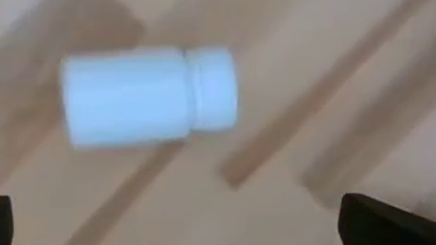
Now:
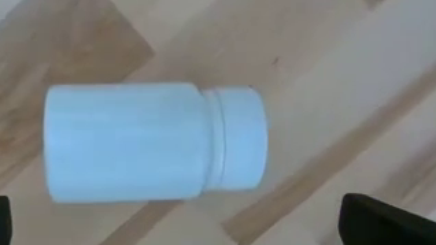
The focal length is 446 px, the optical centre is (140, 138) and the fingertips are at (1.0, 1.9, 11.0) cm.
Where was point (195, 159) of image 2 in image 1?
[181, 105]
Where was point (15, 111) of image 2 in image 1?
[40, 87]
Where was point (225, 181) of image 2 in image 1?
[206, 122]
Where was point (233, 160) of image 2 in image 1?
[212, 103]
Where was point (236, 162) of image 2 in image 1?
[214, 104]
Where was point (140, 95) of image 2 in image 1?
[137, 59]
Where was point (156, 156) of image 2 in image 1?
[152, 104]
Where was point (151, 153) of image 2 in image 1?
[147, 102]
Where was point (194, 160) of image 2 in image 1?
[180, 106]
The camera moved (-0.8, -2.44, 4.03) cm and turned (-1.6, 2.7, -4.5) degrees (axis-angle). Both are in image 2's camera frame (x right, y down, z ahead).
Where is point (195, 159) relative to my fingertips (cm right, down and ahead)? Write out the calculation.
Same point in image 1: (181, 105)
Lens distortion: small
Corrected for the turn = (181, 105) rotated by (1.6, -2.7, 4.5) degrees = (163, 95)
Parallax in y = 95 - 159 = -64 px
Pixels from centre = 95 - 138 = -43 px
Depth = (focal length · move down - pixels from centre · move ahead) / parallax = (446 · (-2.44) - (-43) · 4.03) / (-64) = (-1088.24 - (-173.29)) / (-64) = -914.95 / (-64) = 14.3 cm
Right of the camera = (x - centre x) · depth / focal length = (195 - 140) · 14.3 / 446 = 1.8 cm
Down from the camera = (y - centre y) · depth / focal length = (159 - 138) · 14.3 / 446 = 0.7 cm
Offset = (right, down, depth) - fingertips = (1.8, 0.7, 14.3) - (1.0, 1.9, 11.0) = (0.8, -1.2, 3.3) cm
Between the fingers? no
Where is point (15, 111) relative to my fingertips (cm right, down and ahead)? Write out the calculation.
Same point in image 1: (40, 87)
Lens distortion: small
Corrected for the turn = (40, 87) rotated by (1.6, -2.7, 4.5) degrees = (22, 65)
Parallax in y = 65 - 111 = -46 px
Pixels from centre = 65 - 138 = -73 px
Depth = (focal length · move down - pixels from centre · move ahead) / parallax = (446 · (-2.44) - (-73) · 4.03) / (-46) = (-1088.24 - (-294.19)) / (-46) = -794.05 / (-46) = 17.3 cm
Right of the camera = (x - centre x) · depth / focal length = (15 - 140) · 17.3 / 446 = -4.8 cm
Down from the camera = (y - centre y) · depth / focal length = (111 - 138) · 17.3 / 446 = -1.0 cm
Offset = (right, down, depth) - fingertips = (-4.8, -1.0, 17.3) - (1.0, 1.9, 11.0) = (-5.8, -2.9, 6.3) cm
Between the fingers? no
